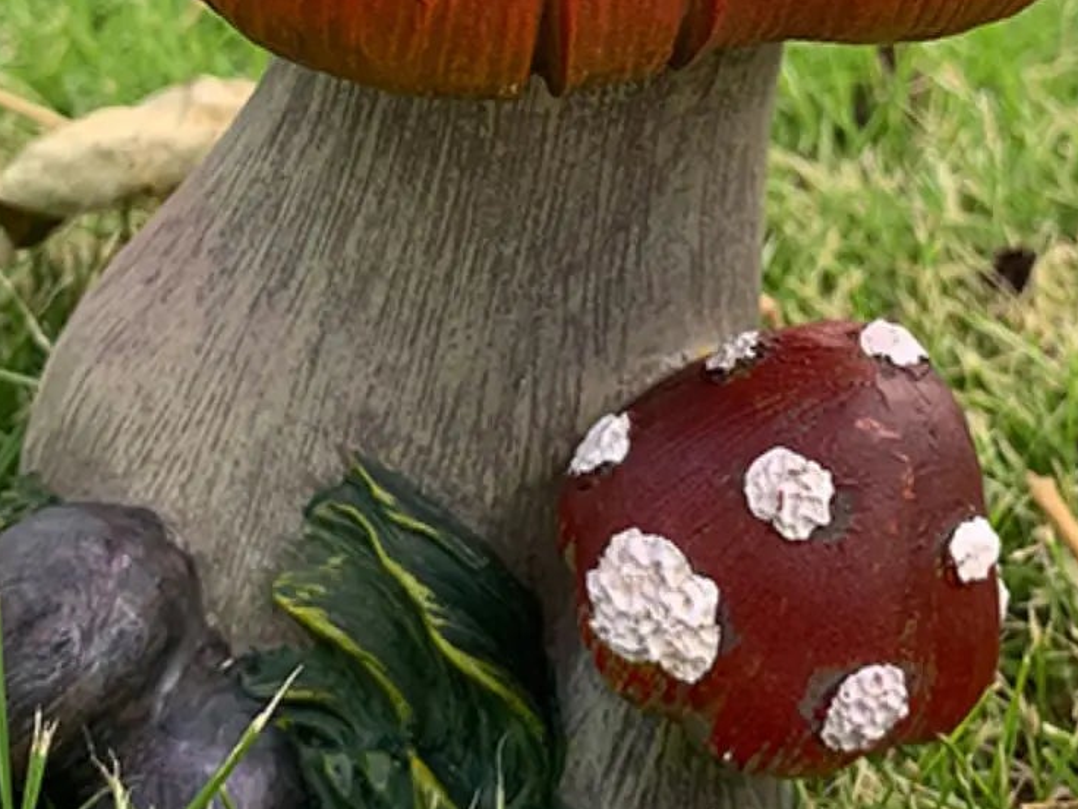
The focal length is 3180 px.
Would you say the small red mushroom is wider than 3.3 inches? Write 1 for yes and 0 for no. 0
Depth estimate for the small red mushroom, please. 14.2 inches.
